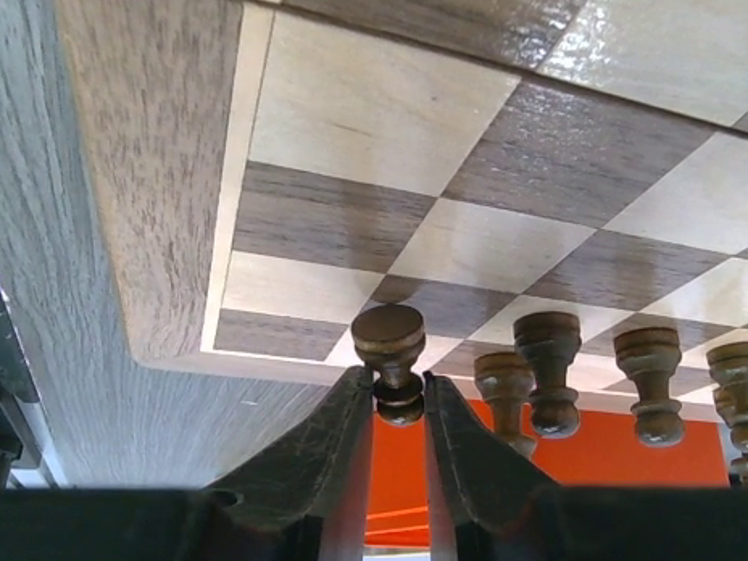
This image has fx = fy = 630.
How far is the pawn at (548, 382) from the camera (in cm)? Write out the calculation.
Physical size ≈ 2.8 cm
Opposite edges: (548, 311), (548, 436)
Apparent size = 436 - 311 = 125 px
Depth = focal length * physical size / apparent size = 630 * 2.8 / 125 = 14.1 cm
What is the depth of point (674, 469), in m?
0.311
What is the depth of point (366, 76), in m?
0.078
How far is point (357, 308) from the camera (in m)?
0.144
